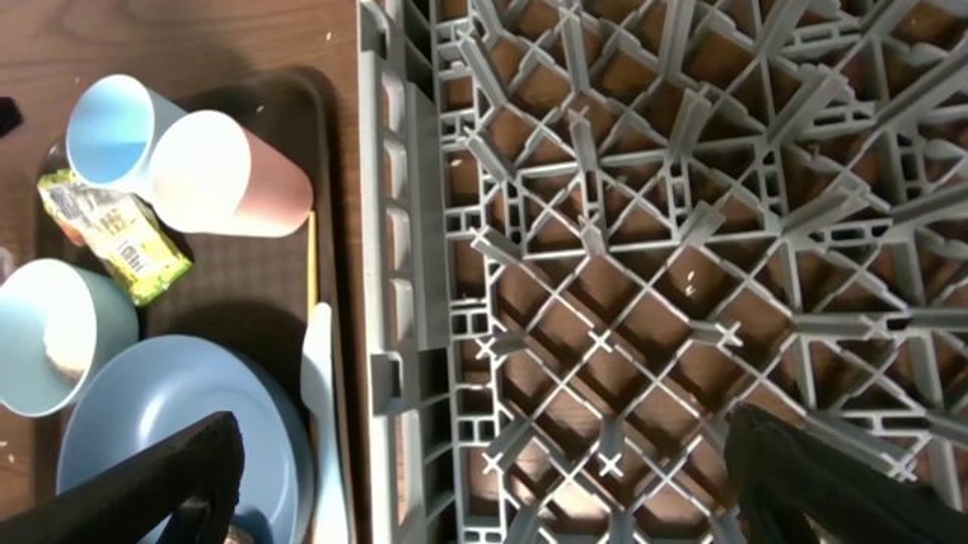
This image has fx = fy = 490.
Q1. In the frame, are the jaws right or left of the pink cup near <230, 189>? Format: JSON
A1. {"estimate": "right"}

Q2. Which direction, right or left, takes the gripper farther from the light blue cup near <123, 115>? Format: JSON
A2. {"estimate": "right"}

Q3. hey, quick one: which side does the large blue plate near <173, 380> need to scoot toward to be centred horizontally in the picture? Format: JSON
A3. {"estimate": "right"}

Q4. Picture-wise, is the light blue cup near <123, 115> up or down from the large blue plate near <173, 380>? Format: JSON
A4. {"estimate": "up"}

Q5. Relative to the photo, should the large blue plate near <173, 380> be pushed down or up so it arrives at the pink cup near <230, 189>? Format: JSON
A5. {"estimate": "up"}

